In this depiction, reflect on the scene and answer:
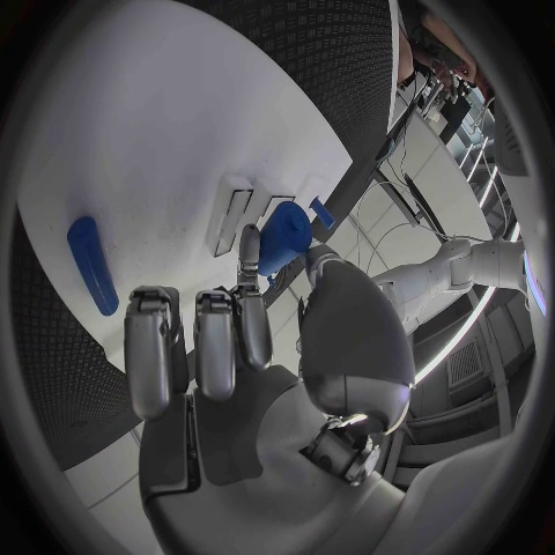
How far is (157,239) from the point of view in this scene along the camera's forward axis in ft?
0.260

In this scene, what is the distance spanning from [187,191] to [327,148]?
0.162 meters

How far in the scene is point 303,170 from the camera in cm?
15.4

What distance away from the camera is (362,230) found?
159.3 centimetres

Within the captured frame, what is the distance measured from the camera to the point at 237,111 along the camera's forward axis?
63 millimetres

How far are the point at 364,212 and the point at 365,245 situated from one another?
31.3 centimetres

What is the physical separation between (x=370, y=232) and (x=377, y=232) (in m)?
0.084

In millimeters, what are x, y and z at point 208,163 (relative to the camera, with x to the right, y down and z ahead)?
(-36, -50, 74)

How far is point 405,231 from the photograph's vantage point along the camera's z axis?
1.247 m

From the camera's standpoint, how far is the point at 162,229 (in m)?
0.078

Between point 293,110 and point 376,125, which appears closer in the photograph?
point 293,110

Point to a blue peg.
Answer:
(93,264)

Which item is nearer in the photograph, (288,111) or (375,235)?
(288,111)

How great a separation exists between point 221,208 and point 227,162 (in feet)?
0.082

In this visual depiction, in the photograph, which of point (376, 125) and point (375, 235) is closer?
point (376, 125)

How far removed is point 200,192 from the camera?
83mm

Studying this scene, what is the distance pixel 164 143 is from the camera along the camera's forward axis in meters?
0.049

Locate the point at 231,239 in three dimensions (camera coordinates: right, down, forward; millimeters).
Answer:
(-34, -25, 128)
